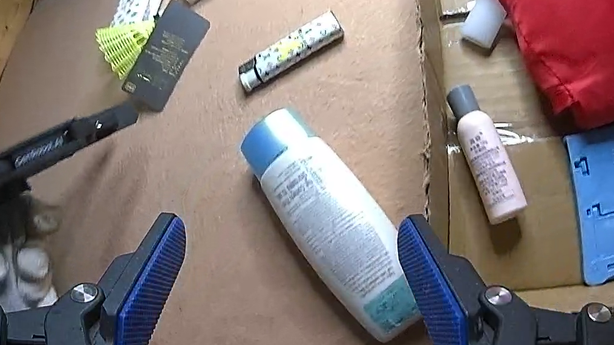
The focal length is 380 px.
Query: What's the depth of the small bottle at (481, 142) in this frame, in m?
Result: 0.163 m
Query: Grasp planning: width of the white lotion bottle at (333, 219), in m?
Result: 0.046 m
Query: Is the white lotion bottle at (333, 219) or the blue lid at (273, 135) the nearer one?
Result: the white lotion bottle
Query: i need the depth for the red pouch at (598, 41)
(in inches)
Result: 5.2 in
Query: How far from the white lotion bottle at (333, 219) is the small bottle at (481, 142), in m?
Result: 0.082 m
